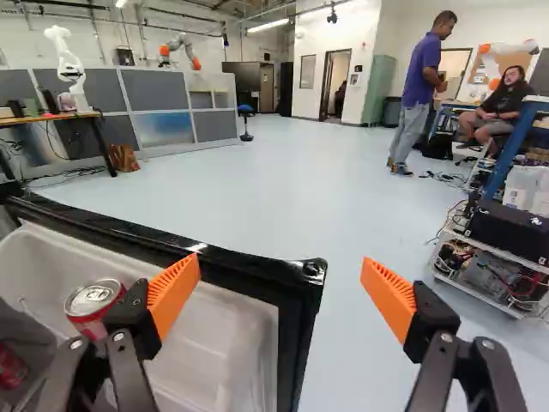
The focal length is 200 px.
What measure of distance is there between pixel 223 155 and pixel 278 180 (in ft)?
4.754

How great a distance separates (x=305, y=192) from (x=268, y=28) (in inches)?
349.83

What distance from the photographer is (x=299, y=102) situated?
315.07 inches

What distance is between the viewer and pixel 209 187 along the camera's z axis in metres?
2.372

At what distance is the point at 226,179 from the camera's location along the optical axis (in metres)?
2.563

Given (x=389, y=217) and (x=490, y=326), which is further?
(x=389, y=217)

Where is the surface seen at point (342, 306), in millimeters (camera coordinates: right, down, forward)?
(310, 476, 1056)

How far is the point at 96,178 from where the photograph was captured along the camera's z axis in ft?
8.266

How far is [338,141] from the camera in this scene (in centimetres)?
473.0

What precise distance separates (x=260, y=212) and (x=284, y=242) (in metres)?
0.495

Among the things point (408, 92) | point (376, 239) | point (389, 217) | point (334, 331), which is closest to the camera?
point (334, 331)

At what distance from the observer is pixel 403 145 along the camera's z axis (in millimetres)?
2884

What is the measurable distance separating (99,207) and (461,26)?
8.186 m

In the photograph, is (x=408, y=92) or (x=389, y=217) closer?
(x=389, y=217)

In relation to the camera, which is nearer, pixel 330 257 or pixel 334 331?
pixel 334 331

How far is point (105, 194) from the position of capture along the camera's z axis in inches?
85.05

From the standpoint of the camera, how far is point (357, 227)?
170.9cm

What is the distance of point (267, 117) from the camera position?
835.9cm

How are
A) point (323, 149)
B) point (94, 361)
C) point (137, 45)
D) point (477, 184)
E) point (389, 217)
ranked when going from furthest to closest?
point (137, 45)
point (323, 149)
point (477, 184)
point (389, 217)
point (94, 361)

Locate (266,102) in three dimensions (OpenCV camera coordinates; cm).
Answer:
(-67.9, -467.0, 850.7)

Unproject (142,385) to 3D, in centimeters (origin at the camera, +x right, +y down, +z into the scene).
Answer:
(-5.7, 7.0, 8.1)

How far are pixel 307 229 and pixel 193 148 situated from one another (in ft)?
9.958

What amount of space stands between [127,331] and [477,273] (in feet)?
4.858
